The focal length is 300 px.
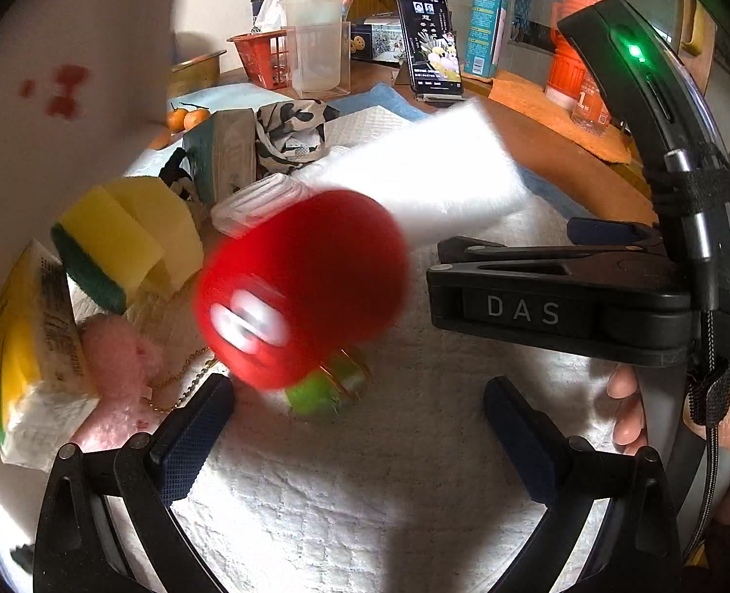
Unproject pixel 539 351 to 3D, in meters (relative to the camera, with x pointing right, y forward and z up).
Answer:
(0.082, 0.123, -0.025)

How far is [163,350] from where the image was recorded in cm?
11.6

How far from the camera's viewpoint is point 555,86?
1.234ft

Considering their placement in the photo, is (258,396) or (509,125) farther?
(509,125)

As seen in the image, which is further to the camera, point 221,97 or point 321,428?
point 221,97

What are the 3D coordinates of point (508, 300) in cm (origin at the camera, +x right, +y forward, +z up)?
(3.8, 7.4, -0.1)

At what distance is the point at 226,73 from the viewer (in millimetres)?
488

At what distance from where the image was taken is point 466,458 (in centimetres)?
9.6

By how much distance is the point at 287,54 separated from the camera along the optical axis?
0.29 m

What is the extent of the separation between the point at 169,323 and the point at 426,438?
127 millimetres

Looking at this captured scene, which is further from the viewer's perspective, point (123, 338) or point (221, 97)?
point (221, 97)

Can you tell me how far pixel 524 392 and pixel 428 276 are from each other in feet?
0.24

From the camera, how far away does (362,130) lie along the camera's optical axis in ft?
0.80

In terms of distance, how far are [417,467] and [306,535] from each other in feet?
0.16

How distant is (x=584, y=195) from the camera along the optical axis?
0.21m

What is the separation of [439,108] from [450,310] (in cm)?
31.8

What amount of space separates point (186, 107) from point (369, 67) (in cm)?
32.1

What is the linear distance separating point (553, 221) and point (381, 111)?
0.671ft

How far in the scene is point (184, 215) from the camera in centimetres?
11.0

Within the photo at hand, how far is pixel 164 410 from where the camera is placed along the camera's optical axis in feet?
0.33

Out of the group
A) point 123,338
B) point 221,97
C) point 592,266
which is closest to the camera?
point 592,266

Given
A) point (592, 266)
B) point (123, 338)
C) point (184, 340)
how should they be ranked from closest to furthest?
point (592, 266) → point (123, 338) → point (184, 340)

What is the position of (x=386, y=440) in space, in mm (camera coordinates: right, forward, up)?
(8, 101, -53)
